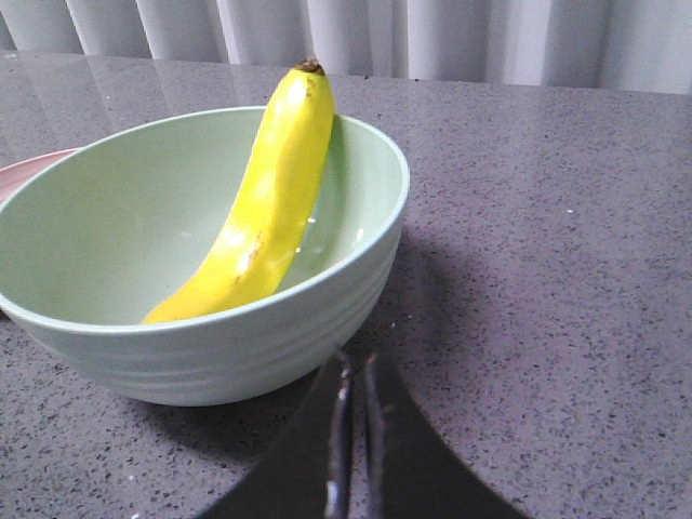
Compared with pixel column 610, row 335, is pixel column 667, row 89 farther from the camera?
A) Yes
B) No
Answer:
A) Yes
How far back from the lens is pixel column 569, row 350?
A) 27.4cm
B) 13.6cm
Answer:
A) 27.4cm
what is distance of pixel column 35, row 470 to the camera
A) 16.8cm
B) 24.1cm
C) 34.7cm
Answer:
B) 24.1cm
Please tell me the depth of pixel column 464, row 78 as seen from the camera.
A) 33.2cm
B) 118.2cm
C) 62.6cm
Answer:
C) 62.6cm
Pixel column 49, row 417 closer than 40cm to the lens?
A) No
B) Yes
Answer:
B) Yes
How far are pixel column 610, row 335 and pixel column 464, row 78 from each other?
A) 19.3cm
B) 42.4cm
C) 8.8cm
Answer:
B) 42.4cm
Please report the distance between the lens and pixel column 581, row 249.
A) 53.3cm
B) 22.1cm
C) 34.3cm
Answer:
C) 34.3cm
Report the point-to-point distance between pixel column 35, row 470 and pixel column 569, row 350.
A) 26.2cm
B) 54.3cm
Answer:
A) 26.2cm
